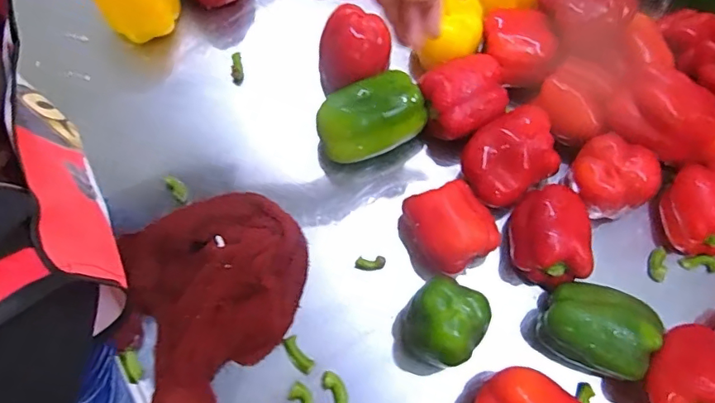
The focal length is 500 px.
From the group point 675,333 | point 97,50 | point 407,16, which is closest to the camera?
point 407,16

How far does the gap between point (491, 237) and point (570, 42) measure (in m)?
0.246

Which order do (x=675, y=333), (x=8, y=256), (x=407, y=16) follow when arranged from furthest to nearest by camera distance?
(x=675, y=333)
(x=407, y=16)
(x=8, y=256)

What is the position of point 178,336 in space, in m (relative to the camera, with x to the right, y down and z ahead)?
(-0.159, 0.120, 0.453)

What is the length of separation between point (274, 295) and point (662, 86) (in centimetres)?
41.4

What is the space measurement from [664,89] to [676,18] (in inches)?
6.44

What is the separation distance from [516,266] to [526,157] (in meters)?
0.108

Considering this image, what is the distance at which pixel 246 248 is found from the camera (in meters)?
0.470

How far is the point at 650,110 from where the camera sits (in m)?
0.461

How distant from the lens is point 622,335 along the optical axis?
42.7cm

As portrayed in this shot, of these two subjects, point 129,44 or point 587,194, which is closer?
point 587,194

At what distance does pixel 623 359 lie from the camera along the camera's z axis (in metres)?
0.427

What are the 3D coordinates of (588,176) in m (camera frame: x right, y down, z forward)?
(0.221, -0.024, 0.474)

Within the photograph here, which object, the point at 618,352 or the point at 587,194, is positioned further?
the point at 587,194

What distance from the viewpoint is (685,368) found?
1.341 ft

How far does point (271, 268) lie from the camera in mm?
479

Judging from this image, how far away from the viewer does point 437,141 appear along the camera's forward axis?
0.553m

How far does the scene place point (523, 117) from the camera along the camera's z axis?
1.622 ft

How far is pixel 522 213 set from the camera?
1.603 feet

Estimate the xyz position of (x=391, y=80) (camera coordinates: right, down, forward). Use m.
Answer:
(0.035, -0.125, 0.517)

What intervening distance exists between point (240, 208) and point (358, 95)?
16.3 cm

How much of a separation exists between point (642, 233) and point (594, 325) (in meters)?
0.189

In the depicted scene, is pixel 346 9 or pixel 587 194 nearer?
pixel 587 194
